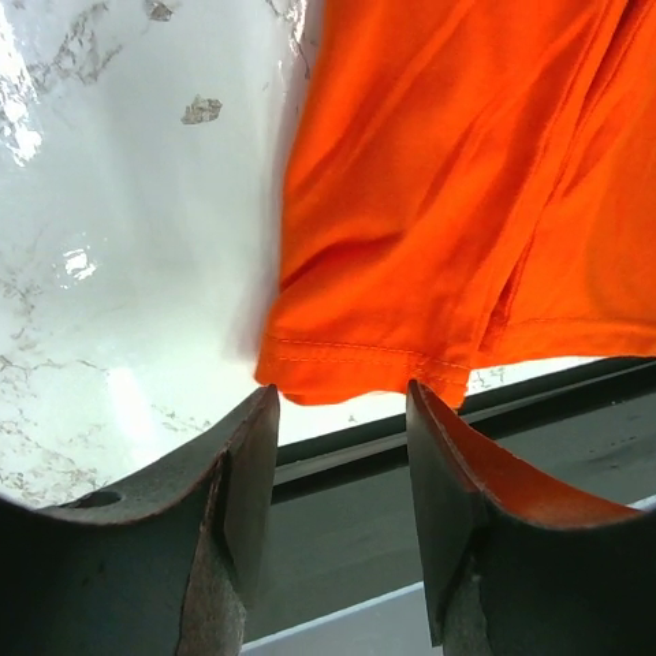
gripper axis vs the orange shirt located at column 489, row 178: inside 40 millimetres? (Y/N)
N.
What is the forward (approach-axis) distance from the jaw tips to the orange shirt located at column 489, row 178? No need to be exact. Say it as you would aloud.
Seventy-five millimetres.
